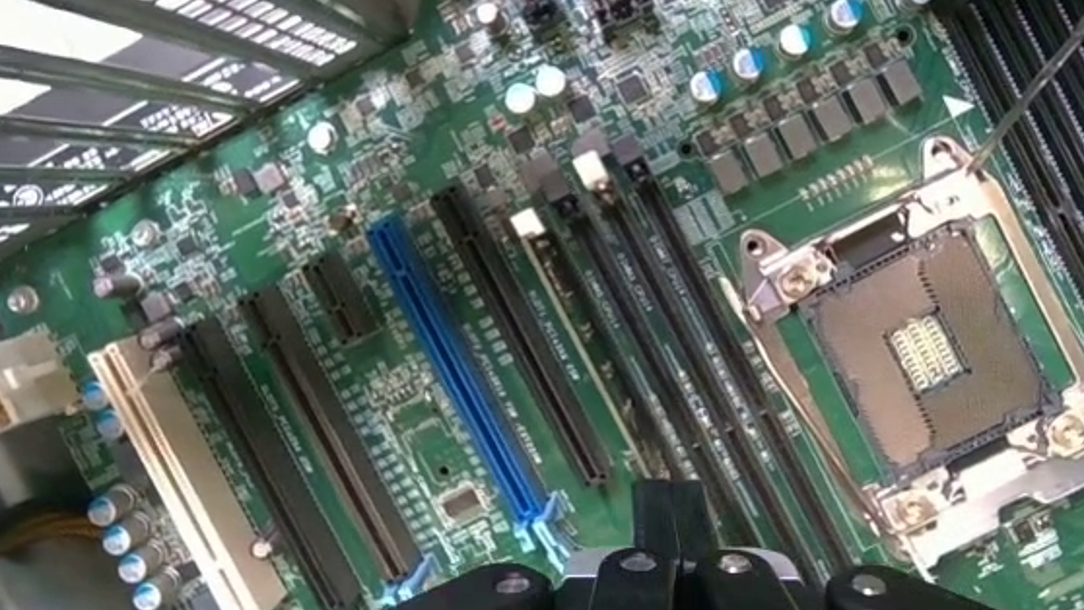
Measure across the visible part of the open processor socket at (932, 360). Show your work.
Physical span ≈ 8.5 cm
Edges: (860, 220), (1007, 505)
Span in the image = √((1007 − 860)² + (505 − 220)²) = 321 px
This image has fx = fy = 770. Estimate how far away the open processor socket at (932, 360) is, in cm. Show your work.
Distance = focal length × physical span / span in the image = 770 × 8.5 / 321 = 20.4 cm
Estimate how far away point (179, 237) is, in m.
0.220
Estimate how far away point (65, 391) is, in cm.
21.7
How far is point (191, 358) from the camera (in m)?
0.210
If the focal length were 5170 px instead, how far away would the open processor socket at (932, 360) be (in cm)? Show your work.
Distance = focal length × physical span / span in the image = 5170 × 8.5 / 321 = 136.9 cm
